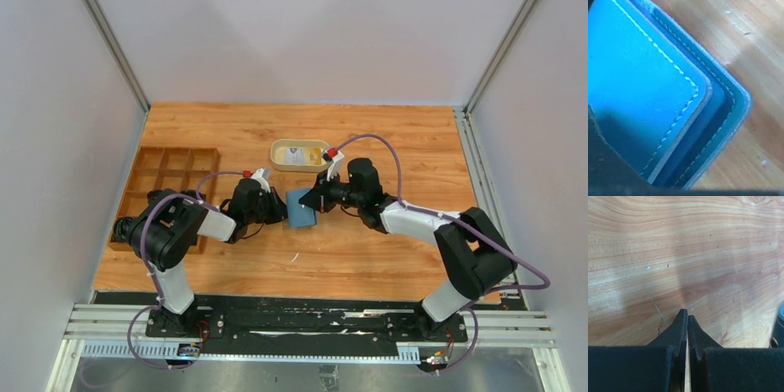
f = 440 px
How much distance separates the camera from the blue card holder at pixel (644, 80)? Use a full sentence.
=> The blue card holder at pixel (644, 80) lies at roughly 14.7 cm from the camera.
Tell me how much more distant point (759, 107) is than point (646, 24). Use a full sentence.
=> In this image, point (759, 107) is behind point (646, 24) by roughly 9.2 cm.
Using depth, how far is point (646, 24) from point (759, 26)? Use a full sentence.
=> The segment joining point (646, 24) and point (759, 26) has a length of 11.3 cm.
